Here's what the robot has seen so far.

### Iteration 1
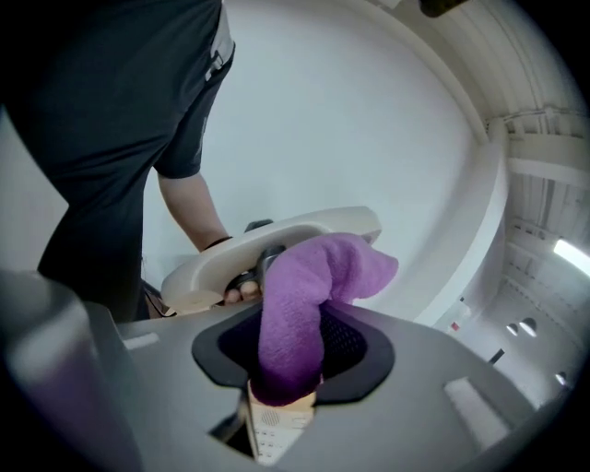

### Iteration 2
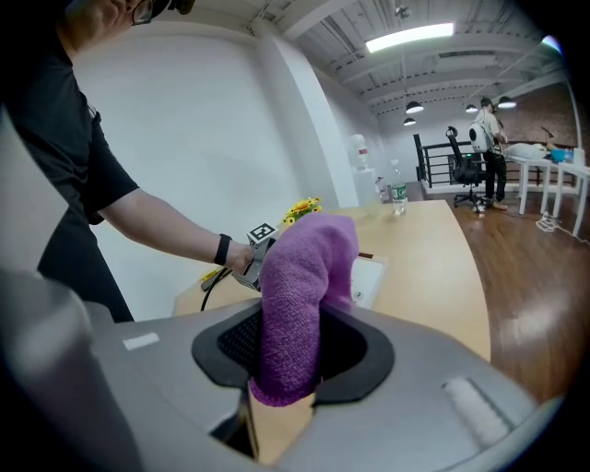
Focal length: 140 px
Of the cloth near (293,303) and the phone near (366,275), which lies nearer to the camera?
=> the cloth
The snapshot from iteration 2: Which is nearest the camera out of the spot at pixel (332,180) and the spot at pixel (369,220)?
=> the spot at pixel (369,220)
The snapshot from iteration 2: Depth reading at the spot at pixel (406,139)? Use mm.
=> 3568 millimetres
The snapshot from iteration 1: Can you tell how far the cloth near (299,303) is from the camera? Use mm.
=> 78 millimetres
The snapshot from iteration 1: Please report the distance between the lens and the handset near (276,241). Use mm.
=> 112 millimetres
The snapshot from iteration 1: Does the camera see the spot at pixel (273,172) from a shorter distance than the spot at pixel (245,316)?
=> no
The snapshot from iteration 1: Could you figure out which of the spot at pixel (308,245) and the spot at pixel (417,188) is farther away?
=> the spot at pixel (417,188)
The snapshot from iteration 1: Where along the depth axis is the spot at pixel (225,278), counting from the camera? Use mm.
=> 116 millimetres
